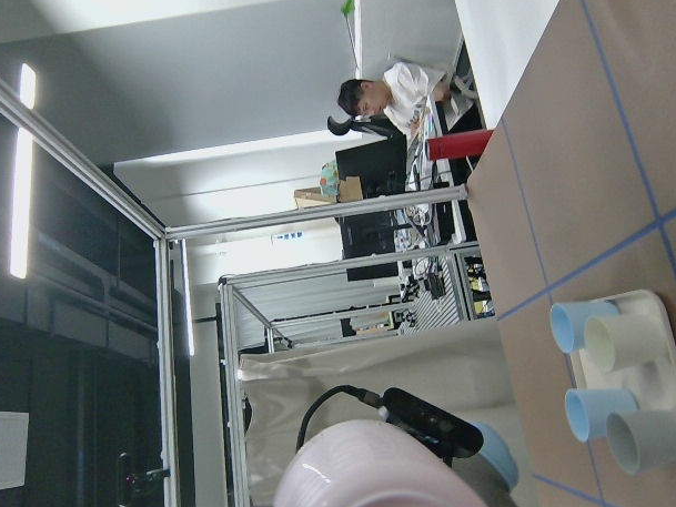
Query: Compute the depth of the surface at 555,226 in camera coordinates.
Result: 96.1 cm
Query: camera to the surface at 596,40 distance pls
Result: 73.2 cm
Query: Tell me if the surface at 566,499 is beyond 300 cm from the camera.
Result: no
Query: Which lies at a shorter distance from the camera: the surface at 617,192 or the surface at 503,254?
Result: the surface at 617,192
Query: Say whether the surface at 426,89 is located less than 100 cm from the camera that shot this.
Result: no
Query: How far is the surface at 416,483 from where the picture was taken?
Result: 20.5 cm
